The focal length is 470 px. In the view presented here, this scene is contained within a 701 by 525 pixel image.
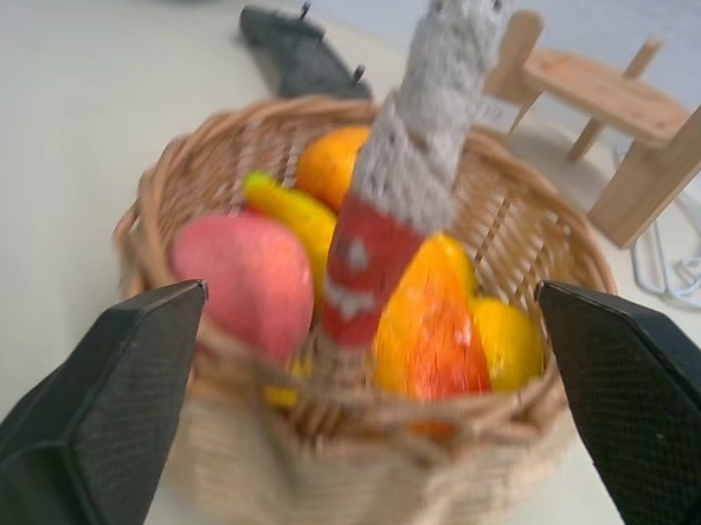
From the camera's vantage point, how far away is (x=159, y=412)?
0.244 feet

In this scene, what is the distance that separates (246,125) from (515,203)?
0.144 m

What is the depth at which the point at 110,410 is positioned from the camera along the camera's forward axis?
0.061 metres

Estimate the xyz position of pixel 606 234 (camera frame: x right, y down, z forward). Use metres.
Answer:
(0.223, -0.024, 0.409)

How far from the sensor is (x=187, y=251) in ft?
0.587

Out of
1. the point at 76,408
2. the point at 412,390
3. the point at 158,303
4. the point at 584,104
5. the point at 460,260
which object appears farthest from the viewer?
the point at 584,104

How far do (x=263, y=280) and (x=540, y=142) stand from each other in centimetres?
43.9

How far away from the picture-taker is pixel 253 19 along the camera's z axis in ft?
1.667

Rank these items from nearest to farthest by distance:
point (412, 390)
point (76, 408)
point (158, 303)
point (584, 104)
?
point (76, 408)
point (158, 303)
point (412, 390)
point (584, 104)

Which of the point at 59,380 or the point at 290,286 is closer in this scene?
the point at 59,380

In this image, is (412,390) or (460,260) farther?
(460,260)

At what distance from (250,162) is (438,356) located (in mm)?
138

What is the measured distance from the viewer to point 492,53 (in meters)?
0.086

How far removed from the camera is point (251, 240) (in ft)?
0.599

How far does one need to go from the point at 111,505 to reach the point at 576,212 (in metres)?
0.223

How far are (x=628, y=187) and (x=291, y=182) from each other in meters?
0.321

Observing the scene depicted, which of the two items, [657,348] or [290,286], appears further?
[290,286]

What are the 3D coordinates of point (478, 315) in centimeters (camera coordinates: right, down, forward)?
(5.3, 2.2, 19.5)

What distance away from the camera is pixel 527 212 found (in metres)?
0.243

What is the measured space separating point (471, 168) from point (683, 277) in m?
0.241

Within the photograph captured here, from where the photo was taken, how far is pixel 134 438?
66 mm

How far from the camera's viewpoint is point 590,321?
8.3 cm

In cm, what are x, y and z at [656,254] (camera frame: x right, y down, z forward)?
(25.5, -0.7, 39.2)
